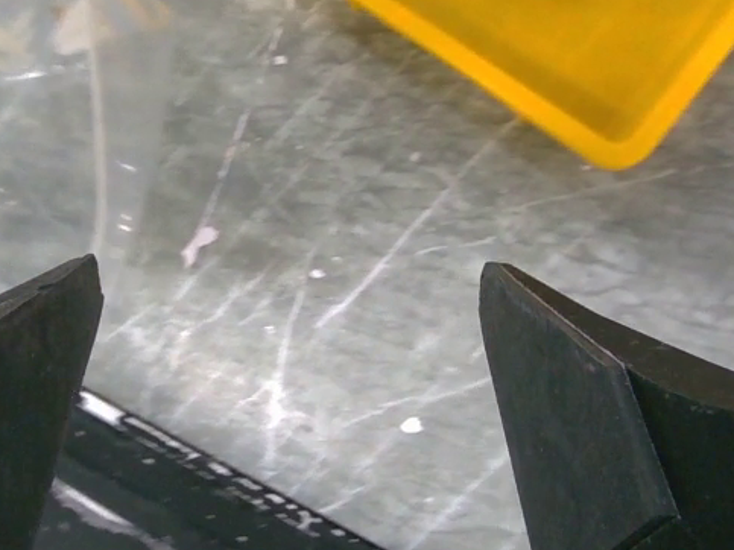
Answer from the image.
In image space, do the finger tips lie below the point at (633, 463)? no
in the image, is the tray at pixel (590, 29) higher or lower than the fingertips higher
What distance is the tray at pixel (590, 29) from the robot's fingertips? 12.3 in
